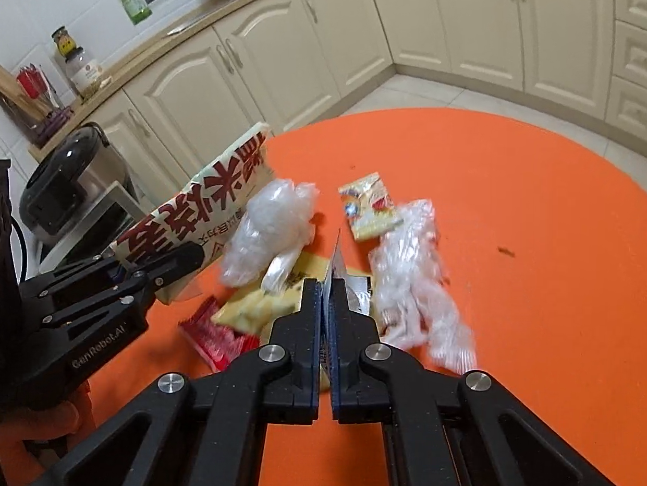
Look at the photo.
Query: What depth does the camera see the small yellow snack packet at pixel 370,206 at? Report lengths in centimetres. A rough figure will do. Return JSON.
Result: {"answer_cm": 21}
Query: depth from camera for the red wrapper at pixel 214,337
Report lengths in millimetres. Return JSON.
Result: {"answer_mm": 189}
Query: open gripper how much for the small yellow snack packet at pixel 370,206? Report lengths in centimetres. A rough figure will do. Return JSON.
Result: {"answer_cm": 3}
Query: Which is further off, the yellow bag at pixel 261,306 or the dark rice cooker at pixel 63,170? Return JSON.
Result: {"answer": "dark rice cooker"}
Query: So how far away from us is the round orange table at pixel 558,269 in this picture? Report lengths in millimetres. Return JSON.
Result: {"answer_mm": 147}
